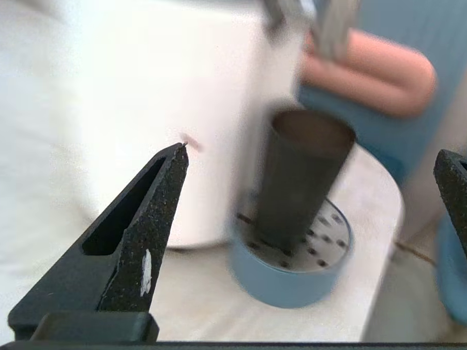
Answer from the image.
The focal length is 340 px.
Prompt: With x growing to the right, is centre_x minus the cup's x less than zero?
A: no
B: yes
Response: B

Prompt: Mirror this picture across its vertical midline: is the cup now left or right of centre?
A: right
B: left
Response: B

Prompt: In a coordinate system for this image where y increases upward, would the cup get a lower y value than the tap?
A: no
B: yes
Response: B

